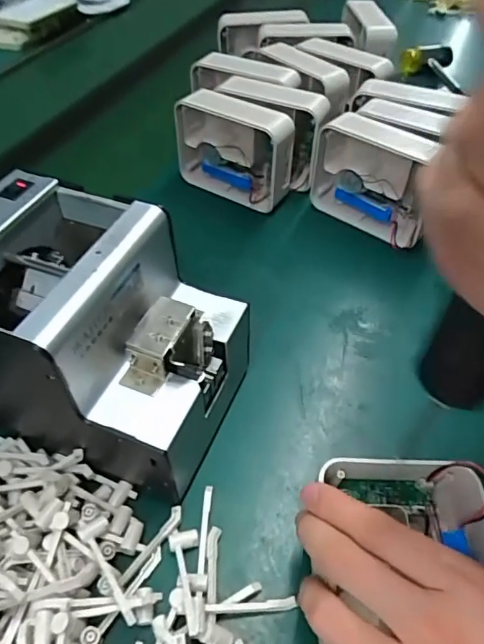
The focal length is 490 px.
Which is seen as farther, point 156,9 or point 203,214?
point 156,9

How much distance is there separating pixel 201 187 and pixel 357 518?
1.395ft

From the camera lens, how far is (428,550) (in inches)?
8.96

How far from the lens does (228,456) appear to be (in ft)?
1.17

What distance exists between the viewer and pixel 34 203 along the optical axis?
0.32 metres

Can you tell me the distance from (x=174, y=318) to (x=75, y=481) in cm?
13.0

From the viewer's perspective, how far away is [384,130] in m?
0.47

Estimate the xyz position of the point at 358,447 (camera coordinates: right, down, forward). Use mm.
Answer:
(85, 92, 358)

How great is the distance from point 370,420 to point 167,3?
110.5 cm

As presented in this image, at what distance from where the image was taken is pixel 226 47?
67.7 cm

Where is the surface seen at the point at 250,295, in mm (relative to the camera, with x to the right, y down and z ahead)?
(8, -25, 477)

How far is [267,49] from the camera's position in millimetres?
597

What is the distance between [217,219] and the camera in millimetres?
548

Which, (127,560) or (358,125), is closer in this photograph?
(127,560)

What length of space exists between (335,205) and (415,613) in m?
0.41

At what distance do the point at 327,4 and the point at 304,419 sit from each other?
1020 millimetres

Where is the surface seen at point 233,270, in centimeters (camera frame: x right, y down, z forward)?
(-0.9, -5.4, 50.7)

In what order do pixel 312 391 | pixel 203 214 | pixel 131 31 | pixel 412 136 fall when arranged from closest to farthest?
pixel 312 391 < pixel 412 136 < pixel 203 214 < pixel 131 31

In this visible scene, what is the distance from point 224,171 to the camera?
0.55 meters

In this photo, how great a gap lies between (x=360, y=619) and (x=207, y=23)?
86.1 centimetres

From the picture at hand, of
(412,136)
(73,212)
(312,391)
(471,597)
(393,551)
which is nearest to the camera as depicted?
(471,597)

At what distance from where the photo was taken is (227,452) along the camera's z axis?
0.36 meters

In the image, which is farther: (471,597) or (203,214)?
(203,214)
